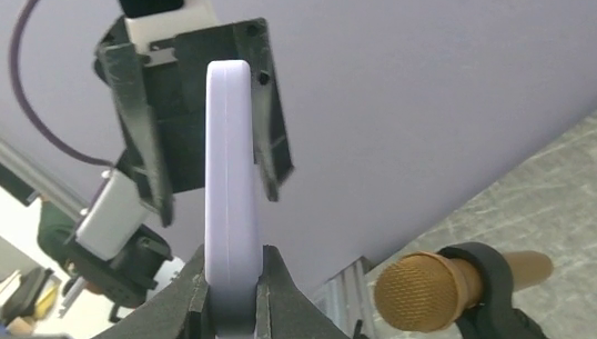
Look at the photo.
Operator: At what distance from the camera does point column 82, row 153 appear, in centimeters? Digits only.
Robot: 82.7
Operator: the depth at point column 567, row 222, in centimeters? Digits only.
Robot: 64.7
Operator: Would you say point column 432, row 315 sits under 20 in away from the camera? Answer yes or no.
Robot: Yes.
